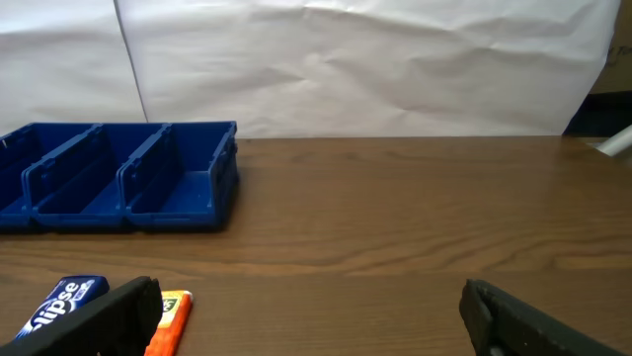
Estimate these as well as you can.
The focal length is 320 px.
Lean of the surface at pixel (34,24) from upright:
2 degrees
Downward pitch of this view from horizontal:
30 degrees
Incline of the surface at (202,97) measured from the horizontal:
89 degrees
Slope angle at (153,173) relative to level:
88 degrees
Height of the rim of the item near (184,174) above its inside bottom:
7.8 cm
